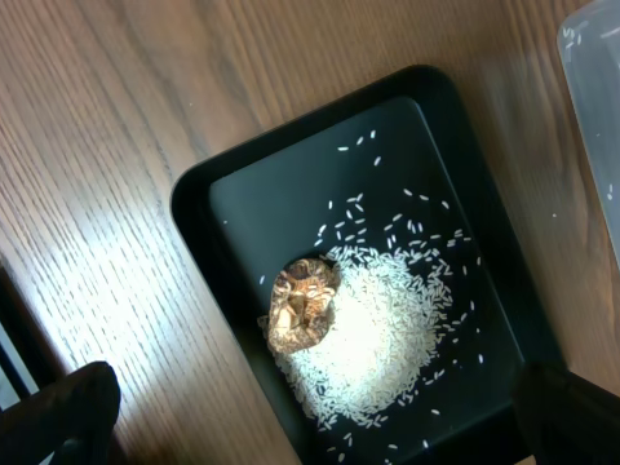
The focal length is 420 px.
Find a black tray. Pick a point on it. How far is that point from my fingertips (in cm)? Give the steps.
Where the fingertips would meet: at (312, 381), depth ≈ 9.5 cm
Black tray: at (252, 195), depth ≈ 28.4 cm
Ahead = object depth - fingertip depth = 28.4 - 9.5 = 18.9 cm
Right of the fingertips ≈ -4.2 cm
Down from the fingertips ≈ -5.9 cm
Straight-line distance = √(ahead² + right² + down²) = √(18.9² + (-4.2)² + (-5.9)²) = 20.2 cm
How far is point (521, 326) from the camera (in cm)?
30.8
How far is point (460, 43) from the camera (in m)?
0.292
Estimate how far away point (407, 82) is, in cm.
26.9
